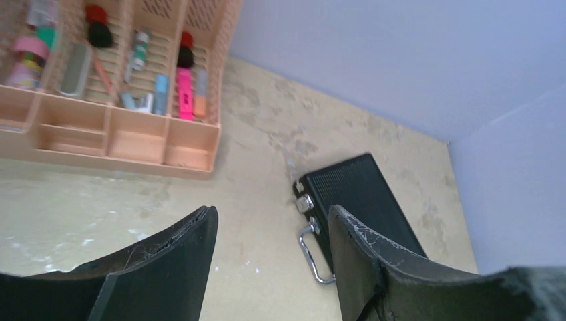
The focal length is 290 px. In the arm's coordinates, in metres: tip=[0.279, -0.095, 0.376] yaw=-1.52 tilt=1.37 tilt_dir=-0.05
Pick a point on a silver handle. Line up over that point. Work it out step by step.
Silver handle: pixel (311, 229)
Where the gripper would land: (177, 287)
Error right in the image ≈ 0.223 m
Error up in the image ≈ 0.113 m
Image right, in the arm's axes = (cos(yaw), sin(yaw)) = (cos(-1.52), sin(-1.52)) = (0.051, -0.999)
Image up, in the arm's axes = (-sin(yaw), cos(yaw)) = (0.999, 0.051)
Move = error right · image right + error up · image up = 0.223 · (0.051, -0.999) + 0.113 · (0.999, 0.051) = (0.124, -0.217) m
Goal = tip + move = (0.279, -0.095) + (0.124, -0.217) = (0.403, -0.312) m
Length of the move = √(0.124² + (-0.217)²) = 0.250 m
Lined up to begin with (within 0.02 m)? 0.250 ≥ 0.02, so no
